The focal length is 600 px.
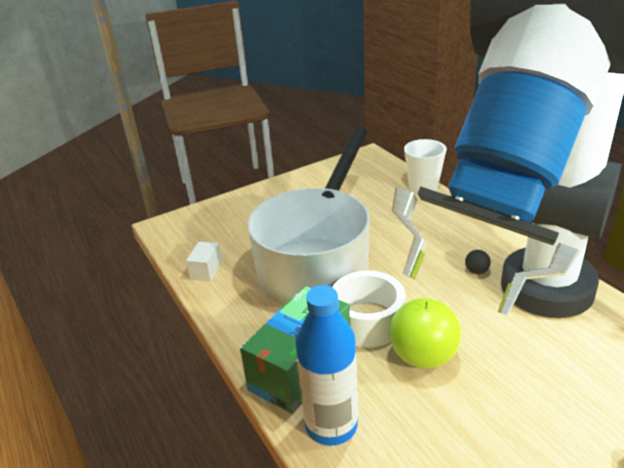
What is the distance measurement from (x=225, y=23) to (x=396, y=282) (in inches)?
89.72

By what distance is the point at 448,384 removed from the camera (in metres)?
0.697

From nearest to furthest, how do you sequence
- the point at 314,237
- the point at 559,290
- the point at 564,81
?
the point at 564,81, the point at 559,290, the point at 314,237

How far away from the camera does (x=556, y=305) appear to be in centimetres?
75.9

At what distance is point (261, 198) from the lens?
1.073 m

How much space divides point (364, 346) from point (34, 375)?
1.568 feet

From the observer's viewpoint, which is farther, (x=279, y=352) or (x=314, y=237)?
(x=314, y=237)

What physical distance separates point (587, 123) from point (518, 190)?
355mm

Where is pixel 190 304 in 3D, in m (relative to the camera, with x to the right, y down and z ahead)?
(-0.172, 0.100, 0.844)

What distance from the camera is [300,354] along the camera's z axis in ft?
1.896

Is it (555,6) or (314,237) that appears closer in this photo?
(555,6)

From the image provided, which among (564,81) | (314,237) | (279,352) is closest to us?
(564,81)

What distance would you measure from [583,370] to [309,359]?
0.350m

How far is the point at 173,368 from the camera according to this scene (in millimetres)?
2032

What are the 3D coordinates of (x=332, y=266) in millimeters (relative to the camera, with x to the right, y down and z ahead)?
(27, 43, 782)

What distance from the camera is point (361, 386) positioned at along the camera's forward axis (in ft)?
2.305

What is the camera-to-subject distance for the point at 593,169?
26.60 inches

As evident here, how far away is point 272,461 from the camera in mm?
1707

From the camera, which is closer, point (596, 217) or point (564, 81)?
point (564, 81)

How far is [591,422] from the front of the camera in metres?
0.641

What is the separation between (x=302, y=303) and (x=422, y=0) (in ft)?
5.786

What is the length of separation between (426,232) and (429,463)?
1.376 ft

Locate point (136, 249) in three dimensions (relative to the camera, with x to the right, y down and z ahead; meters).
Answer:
(-0.772, 0.067, 2.632)
